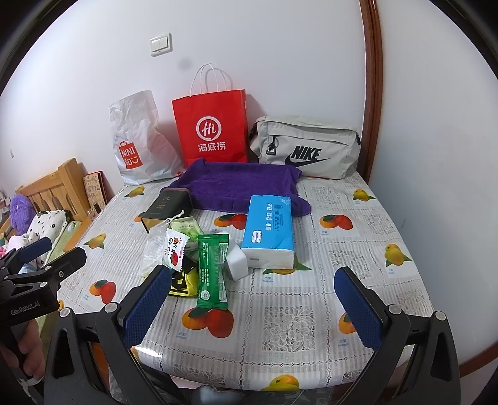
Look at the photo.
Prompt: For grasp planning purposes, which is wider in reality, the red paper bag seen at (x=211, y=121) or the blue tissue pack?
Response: The red paper bag

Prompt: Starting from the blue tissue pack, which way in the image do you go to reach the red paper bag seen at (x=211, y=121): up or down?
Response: Up

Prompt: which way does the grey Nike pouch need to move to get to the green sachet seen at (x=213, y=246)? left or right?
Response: Left

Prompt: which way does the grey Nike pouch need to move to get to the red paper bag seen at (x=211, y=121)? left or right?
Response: Left

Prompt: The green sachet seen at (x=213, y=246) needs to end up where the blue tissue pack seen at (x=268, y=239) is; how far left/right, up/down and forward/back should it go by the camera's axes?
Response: 91 millimetres right; 11 millimetres up; 12 millimetres forward

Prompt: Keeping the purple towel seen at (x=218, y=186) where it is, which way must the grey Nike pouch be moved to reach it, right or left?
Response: Left

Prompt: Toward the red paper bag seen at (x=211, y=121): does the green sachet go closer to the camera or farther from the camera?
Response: Farther

